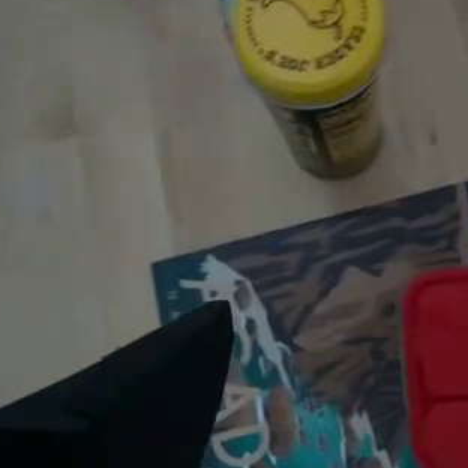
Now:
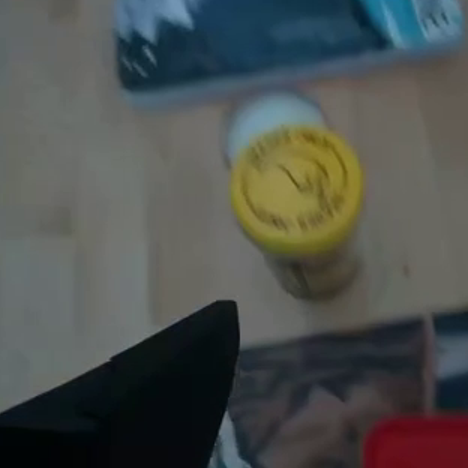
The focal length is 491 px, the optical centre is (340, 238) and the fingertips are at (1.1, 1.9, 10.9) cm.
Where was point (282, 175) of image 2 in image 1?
[289, 9]
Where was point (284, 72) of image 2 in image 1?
out of view
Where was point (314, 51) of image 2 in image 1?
out of view
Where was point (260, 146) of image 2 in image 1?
out of view
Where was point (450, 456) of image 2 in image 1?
out of view
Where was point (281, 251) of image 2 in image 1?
[294, 96]
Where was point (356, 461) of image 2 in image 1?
[394, 334]
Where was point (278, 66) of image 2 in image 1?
out of view
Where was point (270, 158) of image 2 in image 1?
out of view
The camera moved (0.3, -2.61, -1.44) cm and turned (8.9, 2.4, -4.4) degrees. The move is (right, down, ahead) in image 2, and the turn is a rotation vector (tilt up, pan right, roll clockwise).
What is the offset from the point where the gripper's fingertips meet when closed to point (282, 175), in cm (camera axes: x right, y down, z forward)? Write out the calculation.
Same point in image 1: (289, 9)
Lens distortion: small
Without the rotation = (289, 9) rotated by (-8.9, -2.4, 4.4) degrees = (286, 92)
Shift in y = 92 − 175 = -83 px
Pixels from centre = 92 − 238 = -146 px
Depth = (focal length × move down − pixels from centre × move ahead) / shift = (491 × (-2.61) − (-146) × (-1.44)) / (-83) = (-1281.51 − 210.24) / (-83) = -1491.75 / (-83) = 18.0 cm
Right of the camera = (x − centre x) × depth / focal length = (282 − 340) × 18.0 / 491 = -2.1 cm
Down from the camera = (y − centre y) × depth / focal length = (175 − 238) × 18.0 / 491 = -2.3 cm
From the fingertips = (right, down, depth) − fingertips = (-2.1, -2.3, 18.0) − (1.1, 1.9, 10.9) = (-3.2, -4.2, 7.1) cm
Between the fingers? no
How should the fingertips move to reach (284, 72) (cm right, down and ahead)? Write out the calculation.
Same point in image 1: out of view, so can't triangulate
Estimated depth ≈ 30.2 cm
Right of the camera = (x − centre x) × depth / focal length = (284 − 340) × 30.2 / 491 = -3.4 cm
Down from the camera = (y − centre y) × depth / focal length = (72 − 238) × 30.2 / 491 = -10.2 cm
From the fingertips = (right, down, depth) − fingertips = (-3.4, -10.2, 30.2) − (1.1, 1.9, 10.9) = (-4.5, -12.1, 19.3) cm
Between the fingers? no
